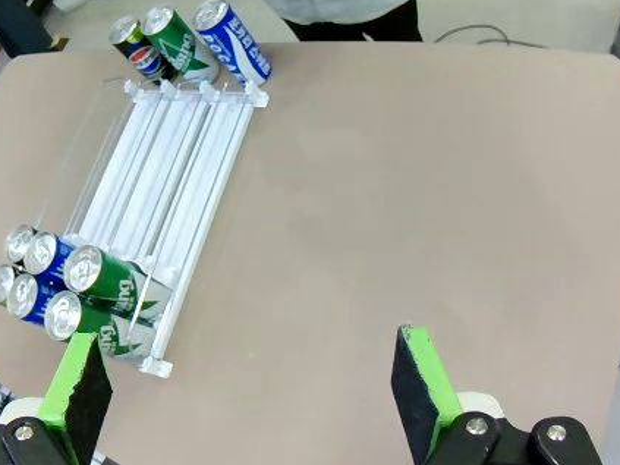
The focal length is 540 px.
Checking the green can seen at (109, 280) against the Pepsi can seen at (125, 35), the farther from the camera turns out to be the Pepsi can.
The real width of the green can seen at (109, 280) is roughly 54mm.
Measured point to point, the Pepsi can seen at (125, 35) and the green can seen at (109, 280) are 363mm apart.
